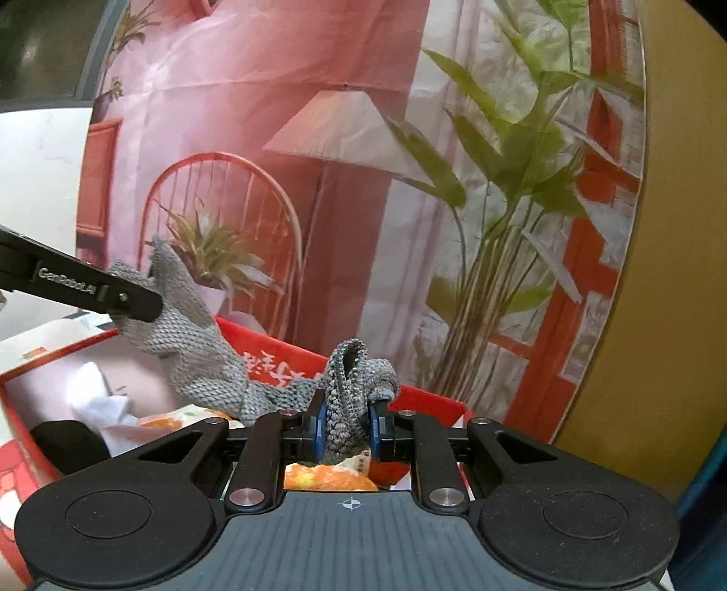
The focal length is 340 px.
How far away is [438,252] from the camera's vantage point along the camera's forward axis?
50.1 centimetres

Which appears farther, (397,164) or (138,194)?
(138,194)

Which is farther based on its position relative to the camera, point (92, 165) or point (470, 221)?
point (92, 165)

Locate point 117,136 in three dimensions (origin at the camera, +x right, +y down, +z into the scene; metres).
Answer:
(-0.576, -0.449, 0.606)

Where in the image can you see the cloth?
(191,346)

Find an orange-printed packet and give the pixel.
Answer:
(318,480)

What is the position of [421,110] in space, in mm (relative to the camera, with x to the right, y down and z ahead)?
(110, -317, 442)

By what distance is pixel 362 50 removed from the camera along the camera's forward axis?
0.431 metres

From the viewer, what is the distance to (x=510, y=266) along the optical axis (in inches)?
18.53

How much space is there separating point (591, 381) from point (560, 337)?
10.6cm

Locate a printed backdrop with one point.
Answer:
[318, 182]

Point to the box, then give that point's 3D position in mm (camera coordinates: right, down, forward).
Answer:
(418, 400), at (58, 70, 278)

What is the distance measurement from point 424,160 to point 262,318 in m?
0.394

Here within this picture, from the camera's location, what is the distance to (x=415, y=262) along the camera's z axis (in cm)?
51.5

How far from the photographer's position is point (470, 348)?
523 mm

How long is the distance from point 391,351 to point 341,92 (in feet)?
1.442

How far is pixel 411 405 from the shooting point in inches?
10.99

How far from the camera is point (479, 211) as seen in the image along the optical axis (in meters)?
0.465

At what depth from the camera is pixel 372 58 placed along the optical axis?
0.433m

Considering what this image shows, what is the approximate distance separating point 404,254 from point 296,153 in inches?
9.76

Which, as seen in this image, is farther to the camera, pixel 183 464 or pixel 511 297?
pixel 511 297
